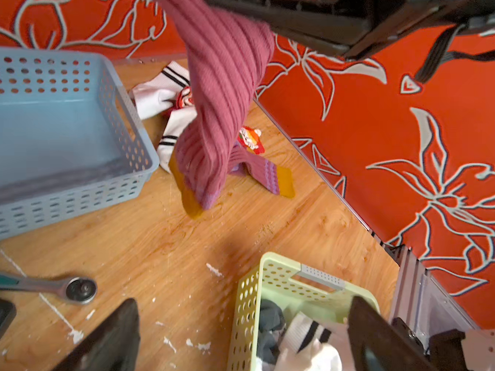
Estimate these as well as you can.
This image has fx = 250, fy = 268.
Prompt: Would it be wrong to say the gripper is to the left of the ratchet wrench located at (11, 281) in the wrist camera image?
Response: yes

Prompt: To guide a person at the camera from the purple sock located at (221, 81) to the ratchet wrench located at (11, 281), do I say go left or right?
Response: left

